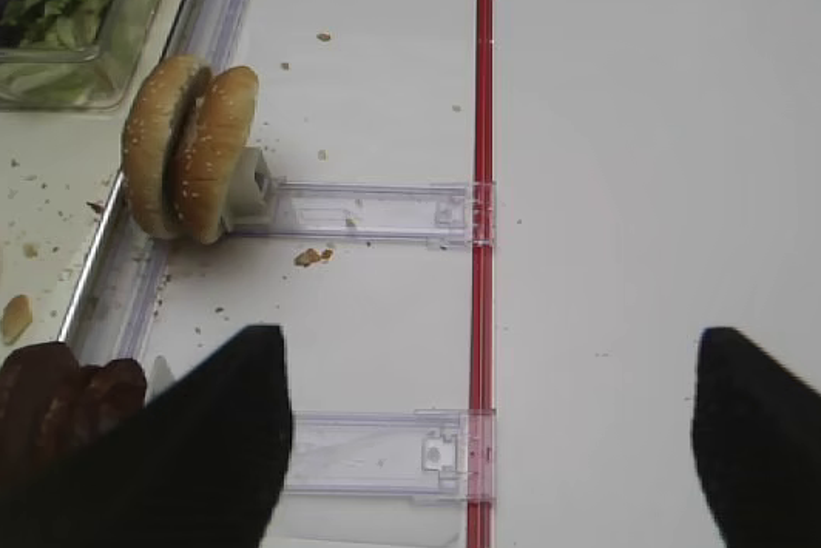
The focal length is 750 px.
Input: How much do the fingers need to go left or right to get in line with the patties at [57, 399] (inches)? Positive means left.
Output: 6.2
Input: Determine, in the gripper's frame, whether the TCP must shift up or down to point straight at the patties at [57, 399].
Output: down
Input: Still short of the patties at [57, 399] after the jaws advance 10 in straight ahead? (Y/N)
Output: N
